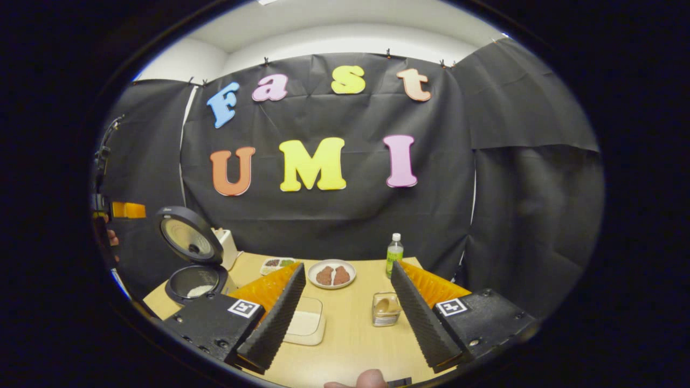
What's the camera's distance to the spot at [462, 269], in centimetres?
Approximately 83.9 cm.
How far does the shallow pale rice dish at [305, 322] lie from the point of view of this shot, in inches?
I'd say 15.0 in.
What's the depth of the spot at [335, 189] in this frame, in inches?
Its depth is about 36.0 in.
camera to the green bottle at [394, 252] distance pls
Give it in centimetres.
59.0 cm or so.
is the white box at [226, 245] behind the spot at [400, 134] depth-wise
No
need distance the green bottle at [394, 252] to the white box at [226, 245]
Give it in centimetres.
Just about 73.6 cm.
